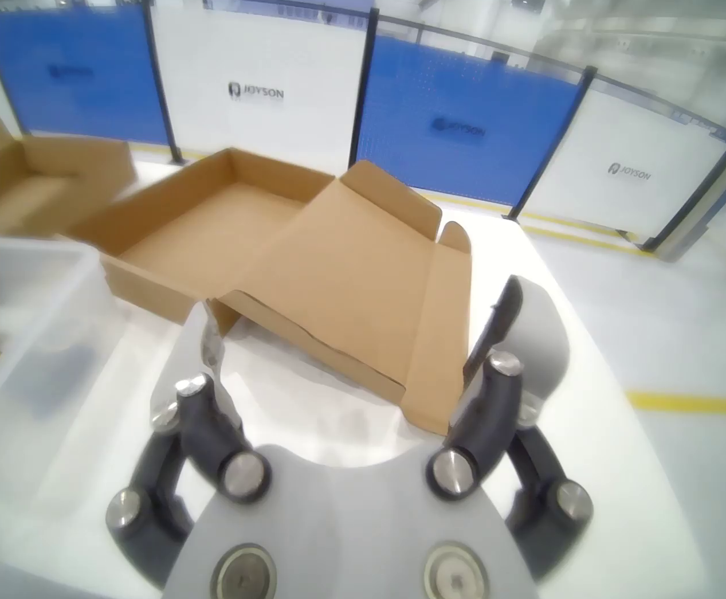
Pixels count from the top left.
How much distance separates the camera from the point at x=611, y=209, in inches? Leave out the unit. 97.7
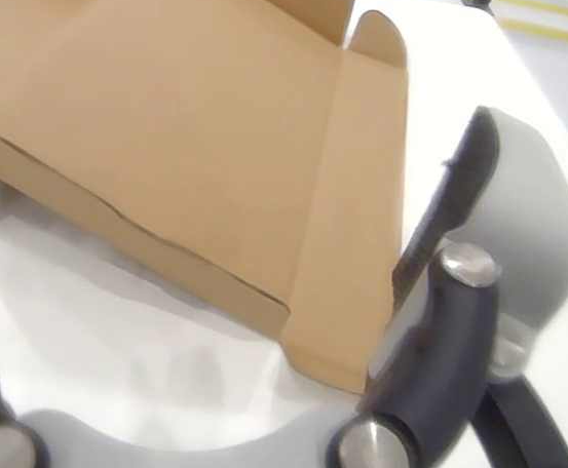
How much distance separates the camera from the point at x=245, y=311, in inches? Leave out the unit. 10.5
